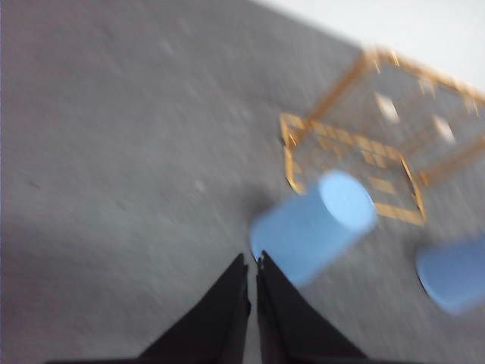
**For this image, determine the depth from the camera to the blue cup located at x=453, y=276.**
16 in.

